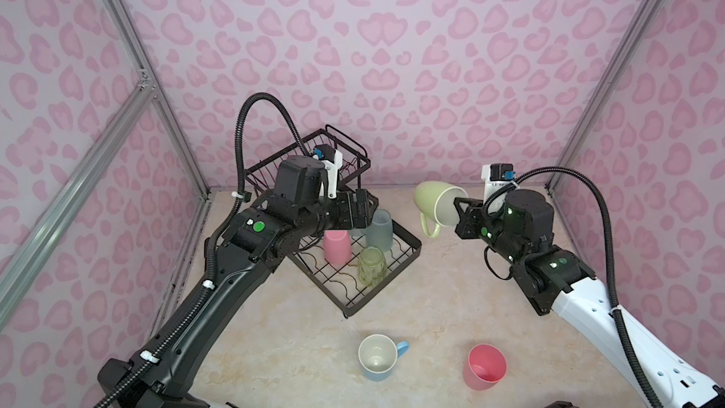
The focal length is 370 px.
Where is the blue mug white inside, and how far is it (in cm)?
(378, 353), 86.5 cm
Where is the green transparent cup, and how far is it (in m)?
(372, 267), 0.919 m
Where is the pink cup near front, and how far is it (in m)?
(485, 366), 0.848 m
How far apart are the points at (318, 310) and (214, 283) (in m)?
0.541
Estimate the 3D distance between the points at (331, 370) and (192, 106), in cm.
80.0
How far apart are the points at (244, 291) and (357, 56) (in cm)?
70.4
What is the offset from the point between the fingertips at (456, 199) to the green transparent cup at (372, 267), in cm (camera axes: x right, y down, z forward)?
-16.9, 16.3, 15.9
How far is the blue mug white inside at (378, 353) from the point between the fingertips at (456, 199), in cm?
40.5
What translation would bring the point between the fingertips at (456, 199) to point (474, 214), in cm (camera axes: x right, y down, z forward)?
0.5, 3.2, -10.3
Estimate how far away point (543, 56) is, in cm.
93.0
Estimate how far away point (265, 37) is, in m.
0.898
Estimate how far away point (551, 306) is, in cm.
53.6
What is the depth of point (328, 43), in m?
0.913
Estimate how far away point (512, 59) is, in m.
0.942
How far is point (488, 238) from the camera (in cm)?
64.1
